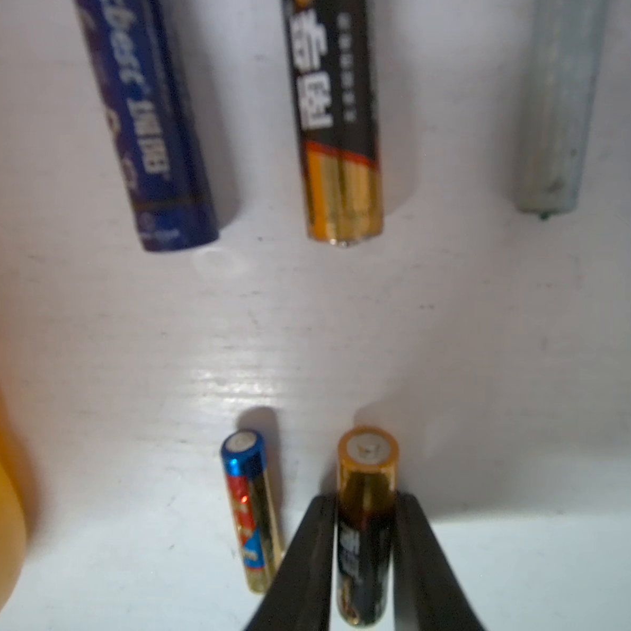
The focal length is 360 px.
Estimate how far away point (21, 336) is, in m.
0.079
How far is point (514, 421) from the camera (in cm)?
8.5
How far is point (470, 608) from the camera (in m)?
0.060
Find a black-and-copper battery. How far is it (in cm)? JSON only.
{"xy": [328, 27], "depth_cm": 5.0}
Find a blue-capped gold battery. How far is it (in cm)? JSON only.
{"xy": [243, 453], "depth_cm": 8.1}
